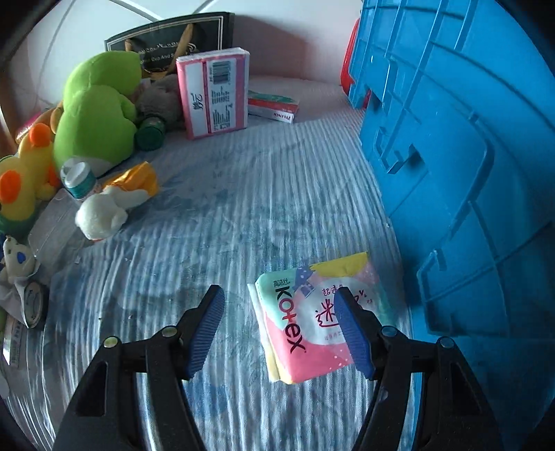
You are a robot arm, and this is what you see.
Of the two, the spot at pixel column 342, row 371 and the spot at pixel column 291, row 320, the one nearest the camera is the spot at pixel column 291, row 320.
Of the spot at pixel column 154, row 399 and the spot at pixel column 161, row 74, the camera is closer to the spot at pixel column 154, row 399.
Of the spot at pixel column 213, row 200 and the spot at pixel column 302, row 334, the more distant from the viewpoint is the spot at pixel column 213, row 200.
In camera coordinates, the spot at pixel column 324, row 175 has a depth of 0.246 metres.
